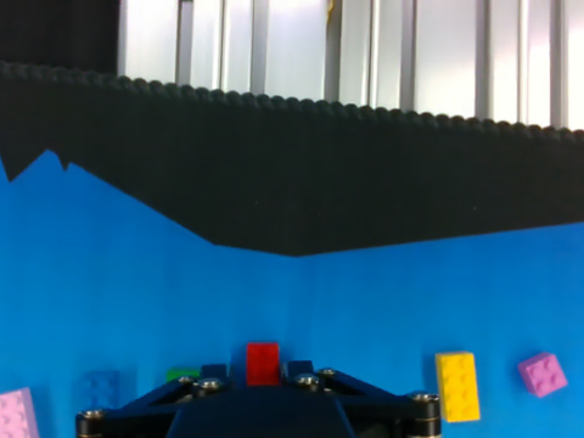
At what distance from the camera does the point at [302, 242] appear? 0.286 m.
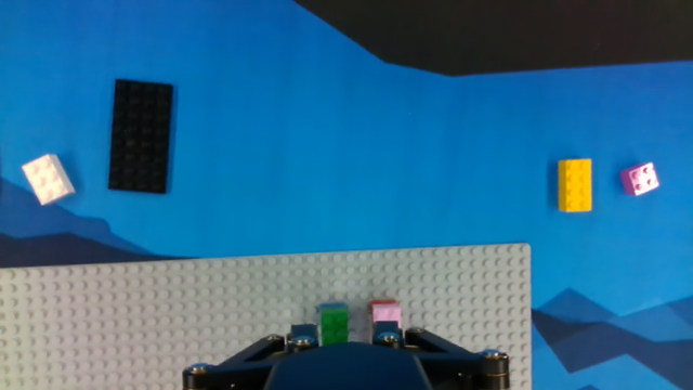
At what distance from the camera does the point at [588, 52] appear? 0.310 m.
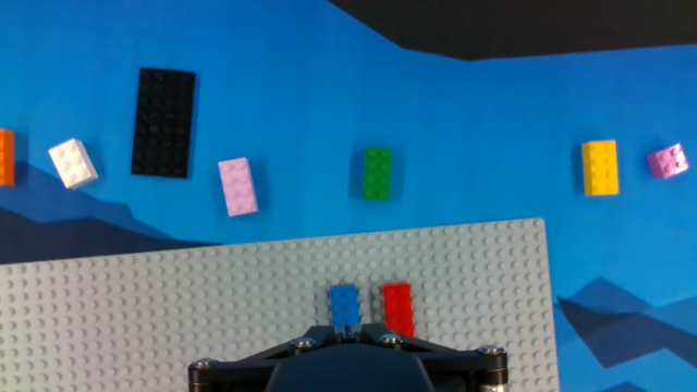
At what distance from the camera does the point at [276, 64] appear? 0.294 m.
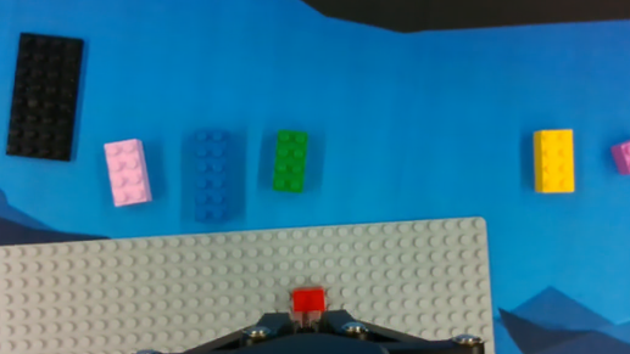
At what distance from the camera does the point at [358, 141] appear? 0.291 m.
